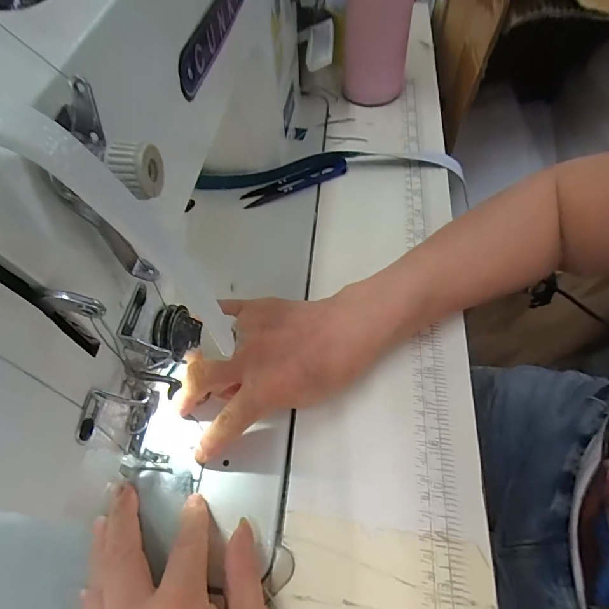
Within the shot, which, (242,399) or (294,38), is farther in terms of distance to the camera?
(294,38)

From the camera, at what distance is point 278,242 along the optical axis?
1.290 feet

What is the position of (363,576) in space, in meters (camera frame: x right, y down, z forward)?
(0.034, 0.154, 0.230)

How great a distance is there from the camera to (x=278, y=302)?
271 mm

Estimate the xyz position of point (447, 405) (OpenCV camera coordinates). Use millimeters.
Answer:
(98, 69, 278)

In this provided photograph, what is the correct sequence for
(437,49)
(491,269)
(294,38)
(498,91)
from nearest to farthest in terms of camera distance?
1. (491,269)
2. (294,38)
3. (437,49)
4. (498,91)

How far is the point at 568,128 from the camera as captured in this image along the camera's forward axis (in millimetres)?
703

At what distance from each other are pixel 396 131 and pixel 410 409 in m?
0.297

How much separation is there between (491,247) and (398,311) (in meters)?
0.086

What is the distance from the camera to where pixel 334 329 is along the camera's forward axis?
25.7cm

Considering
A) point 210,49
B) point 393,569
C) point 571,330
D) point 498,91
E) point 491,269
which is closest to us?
point 210,49

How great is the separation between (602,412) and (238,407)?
34.3 centimetres

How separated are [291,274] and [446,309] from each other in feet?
0.521

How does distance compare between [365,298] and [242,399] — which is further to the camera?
[365,298]

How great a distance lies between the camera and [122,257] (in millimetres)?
136

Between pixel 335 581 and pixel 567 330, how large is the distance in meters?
0.895

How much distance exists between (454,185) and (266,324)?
0.912 ft

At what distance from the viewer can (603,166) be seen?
0.942 feet

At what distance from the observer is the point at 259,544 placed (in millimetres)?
241

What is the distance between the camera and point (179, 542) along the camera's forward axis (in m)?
0.213

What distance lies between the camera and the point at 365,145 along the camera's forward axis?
418 millimetres

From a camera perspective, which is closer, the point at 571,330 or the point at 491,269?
the point at 491,269

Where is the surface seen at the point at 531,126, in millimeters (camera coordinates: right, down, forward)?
(378, -297, 678)
